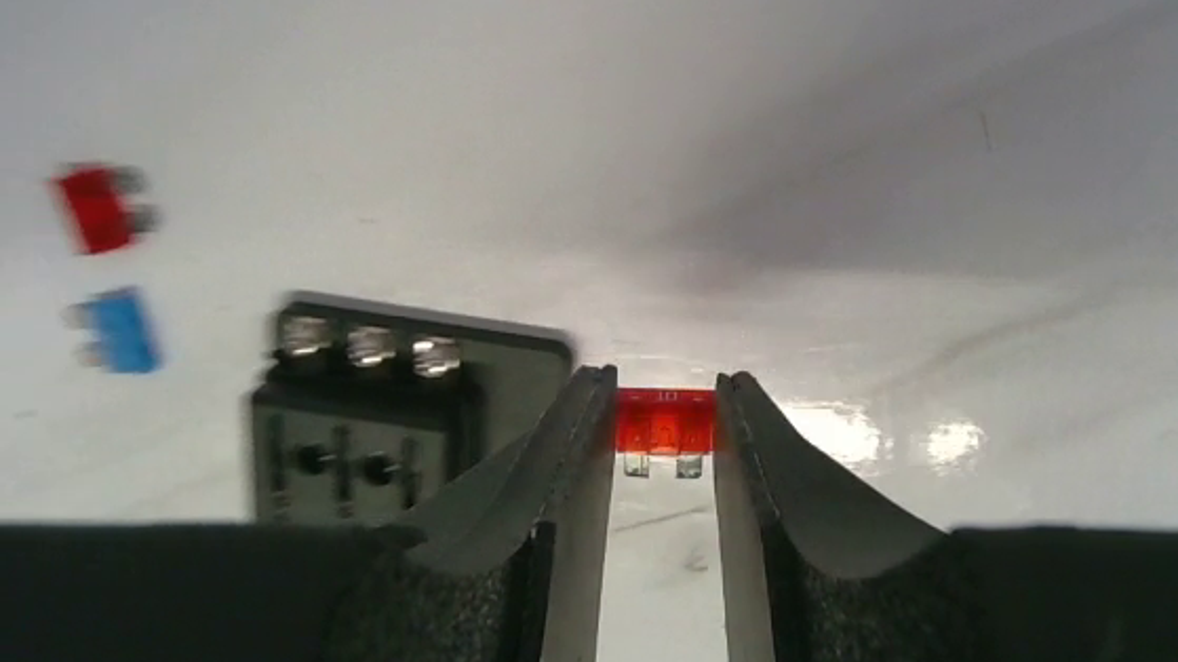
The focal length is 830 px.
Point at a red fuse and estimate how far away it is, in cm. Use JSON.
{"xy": [91, 188], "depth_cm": 18.5}
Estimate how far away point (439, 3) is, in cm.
16.6
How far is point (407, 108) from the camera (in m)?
0.17
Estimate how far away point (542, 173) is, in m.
0.18
